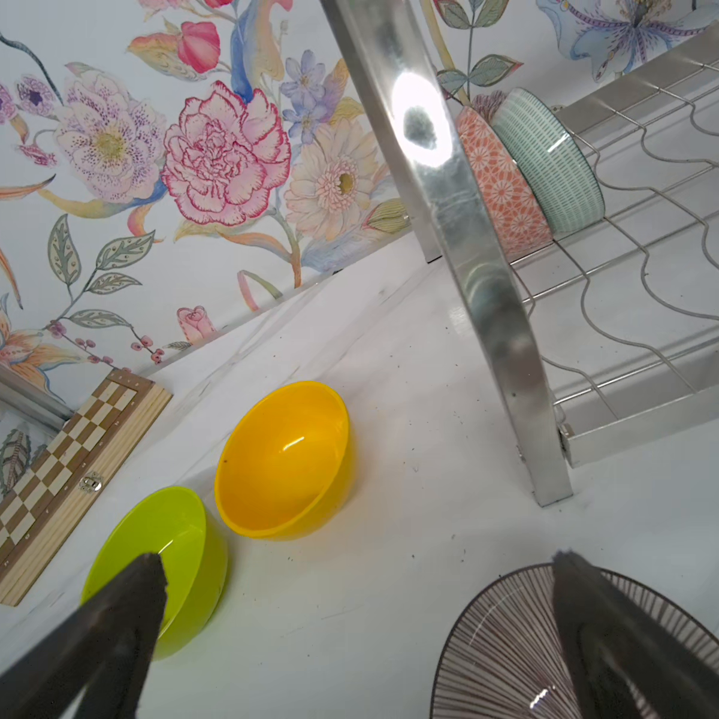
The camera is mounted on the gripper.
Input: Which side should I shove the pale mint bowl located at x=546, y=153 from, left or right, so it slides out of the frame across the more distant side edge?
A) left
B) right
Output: B
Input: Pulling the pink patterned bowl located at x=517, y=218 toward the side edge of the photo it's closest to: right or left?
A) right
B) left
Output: A
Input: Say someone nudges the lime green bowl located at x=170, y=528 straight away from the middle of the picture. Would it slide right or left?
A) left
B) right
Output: A
